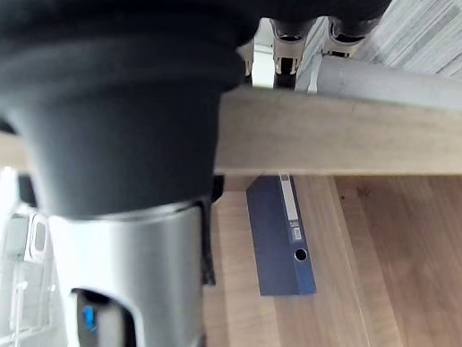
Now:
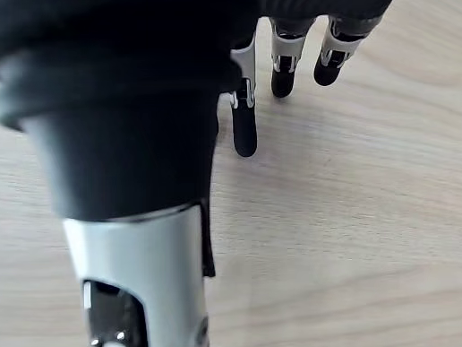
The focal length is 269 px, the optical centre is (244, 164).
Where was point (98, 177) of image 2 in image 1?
on the gripper
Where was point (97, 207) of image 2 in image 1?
on the gripper
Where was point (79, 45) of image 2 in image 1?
on the gripper
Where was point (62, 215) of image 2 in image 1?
on the gripper
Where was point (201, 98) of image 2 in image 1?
on the gripper
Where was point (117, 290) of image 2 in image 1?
on the gripper
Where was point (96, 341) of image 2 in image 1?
on the gripper
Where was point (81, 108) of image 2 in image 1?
on the gripper
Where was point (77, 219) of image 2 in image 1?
on the gripper
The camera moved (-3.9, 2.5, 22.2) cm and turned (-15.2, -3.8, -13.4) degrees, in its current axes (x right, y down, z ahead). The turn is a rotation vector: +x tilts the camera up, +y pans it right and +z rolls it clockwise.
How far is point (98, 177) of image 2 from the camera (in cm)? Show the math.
In image 1: it moves with the camera, so can't triangulate
Depth ≈ 5.1 cm
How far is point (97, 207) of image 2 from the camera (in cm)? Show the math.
In image 1: it moves with the camera, so can't triangulate
Depth ≈ 5.3 cm
